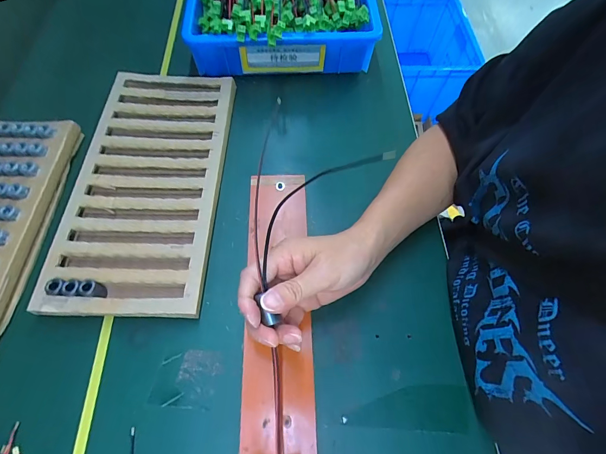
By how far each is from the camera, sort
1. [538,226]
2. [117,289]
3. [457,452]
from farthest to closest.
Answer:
[117,289] → [457,452] → [538,226]

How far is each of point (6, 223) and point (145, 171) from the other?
6.40 inches

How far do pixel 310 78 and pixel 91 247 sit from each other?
1.338 ft

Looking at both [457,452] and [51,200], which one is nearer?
[457,452]

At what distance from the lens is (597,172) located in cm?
20.3

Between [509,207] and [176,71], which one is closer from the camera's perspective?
[509,207]

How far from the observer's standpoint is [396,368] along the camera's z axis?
1.183 ft

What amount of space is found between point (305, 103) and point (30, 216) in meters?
0.407

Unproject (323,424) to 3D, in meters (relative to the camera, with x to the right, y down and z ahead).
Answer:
(0.020, 0.195, 0.333)

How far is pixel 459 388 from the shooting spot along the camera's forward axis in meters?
0.349

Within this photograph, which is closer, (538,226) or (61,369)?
(538,226)

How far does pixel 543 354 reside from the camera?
0.235 metres

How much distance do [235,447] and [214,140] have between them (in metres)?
0.368

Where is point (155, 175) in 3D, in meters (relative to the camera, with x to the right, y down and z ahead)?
(-0.195, -0.068, 0.439)

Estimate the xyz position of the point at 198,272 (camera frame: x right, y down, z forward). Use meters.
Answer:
(-0.119, 0.051, 0.378)

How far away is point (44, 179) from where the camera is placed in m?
0.417

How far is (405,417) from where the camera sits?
33.9cm

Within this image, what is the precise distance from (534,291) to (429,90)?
955 mm

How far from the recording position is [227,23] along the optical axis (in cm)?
48.3

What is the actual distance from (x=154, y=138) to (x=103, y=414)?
341 millimetres

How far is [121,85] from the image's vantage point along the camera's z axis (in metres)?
0.503

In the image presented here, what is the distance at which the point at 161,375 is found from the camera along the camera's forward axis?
34.9cm

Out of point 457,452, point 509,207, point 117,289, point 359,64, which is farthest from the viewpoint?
point 359,64
